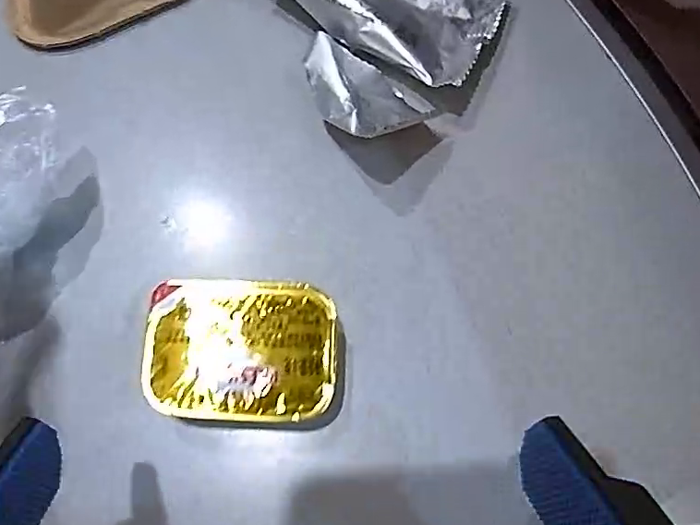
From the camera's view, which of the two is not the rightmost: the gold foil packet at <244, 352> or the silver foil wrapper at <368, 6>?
The gold foil packet

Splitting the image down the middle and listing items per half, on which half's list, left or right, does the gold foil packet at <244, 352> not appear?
Right

